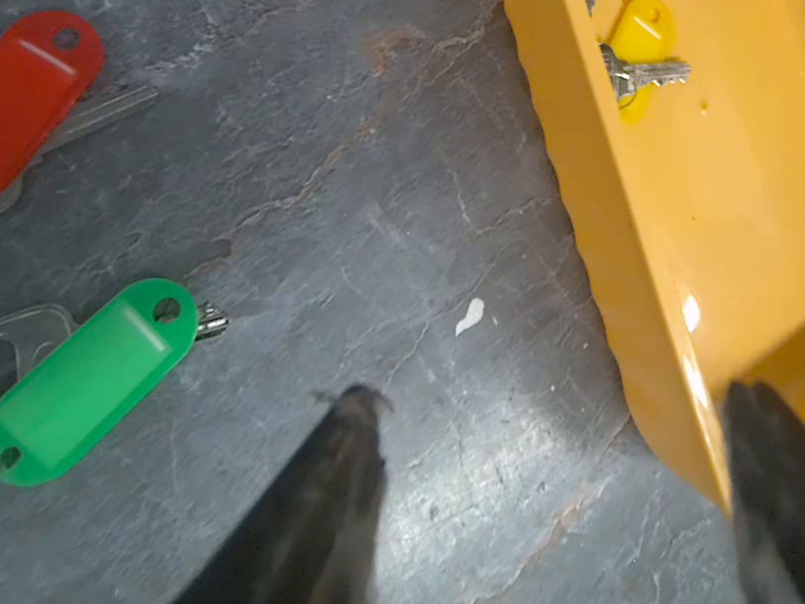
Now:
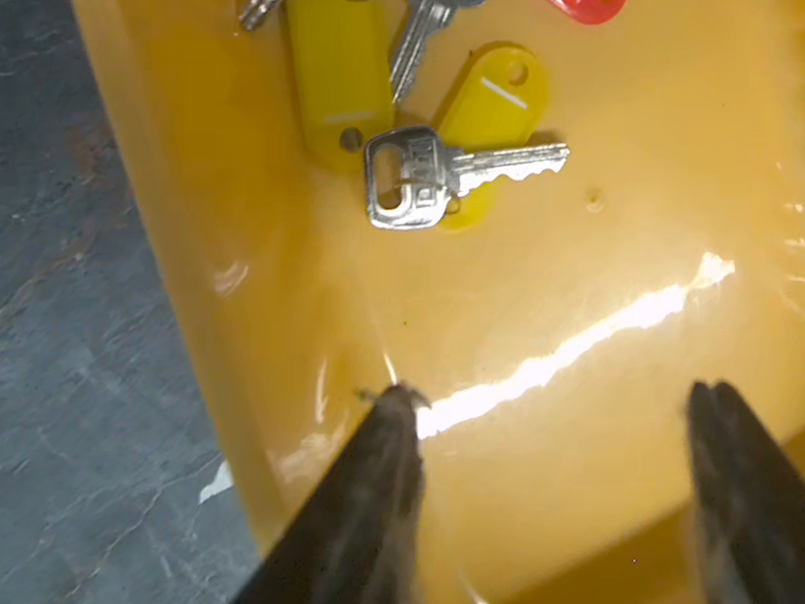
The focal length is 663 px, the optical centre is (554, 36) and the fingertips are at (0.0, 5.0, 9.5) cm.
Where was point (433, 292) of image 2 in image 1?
[616, 167]
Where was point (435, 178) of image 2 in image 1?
[619, 77]
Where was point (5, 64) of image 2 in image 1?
out of view
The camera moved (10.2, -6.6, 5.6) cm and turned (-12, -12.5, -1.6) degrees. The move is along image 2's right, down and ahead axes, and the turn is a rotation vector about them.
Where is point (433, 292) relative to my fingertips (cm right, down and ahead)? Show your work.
In image 1: (616, 167)
Lens distortion: small
With the camera's turn undone = (616, 167) rotated by (12, 12.5, 1.6) degrees = (763, 32)
Shift in x = 763 - 433 = 330 px
Pixels from centre = 763 - 554 = 209 px
Depth = (focal length * move right - pixels from centre * move ahead) / shift = (663 * 10.2 - 209 * 5.6) / 330 = (6762.6 - 1170.4) / 330 = 5592.2 / 330 = 16.9 cm
Right of the camera ≈ -3.1 cm
Down from the camera ≈ 6.1 cm
From the fingertips = (right, down, depth) - fingertips = (-3.1, 6.1, 16.9) - (0.0, 5.0, 9.5) = (-3.1, 1.1, 7.4) cm
If I closed now, would that point be between the fingertips? no
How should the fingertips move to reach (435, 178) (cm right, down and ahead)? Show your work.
In image 1: (619, 77)
Lens distortion: small
With the camera's turn undone = (619, 77) rotated by (12, 12.5, 1.6) degrees = (773, -61)
Shift in x = 773 - 435 = 338 px
Pixels from centre = 773 - 554 = 219 px
Depth = (focal length * move right - pixels from centre * move ahead) / shift = (663 * 10.2 - 219 * 5.6) / 338 = (6762.6 - 1226.4) / 338 = 5536.2 / 338 = 16.4 cm
Right of the camera ≈ -2.9 cm
Down from the camera ≈ 3.3 cm
From the fingertips = (right, down, depth) - fingertips = (-2.9, 3.3, 16.4) - (0.0, 5.0, 9.5) = (-2.9, -1.7, 6.9) cm
If I closed now, would that point be between the fingertips? no
